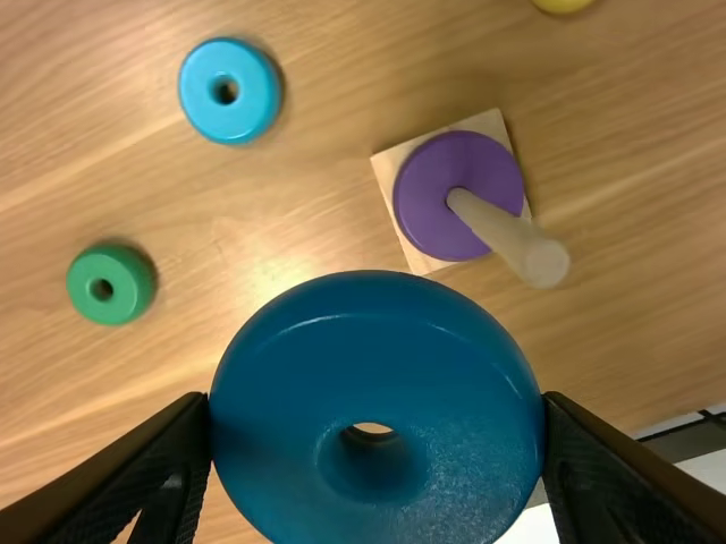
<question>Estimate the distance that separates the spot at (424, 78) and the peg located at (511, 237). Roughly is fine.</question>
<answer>18 centimetres</answer>
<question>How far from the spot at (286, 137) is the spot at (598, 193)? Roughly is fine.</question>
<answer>21 centimetres</answer>
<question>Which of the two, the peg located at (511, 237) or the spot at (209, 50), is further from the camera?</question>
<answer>The spot at (209, 50)</answer>
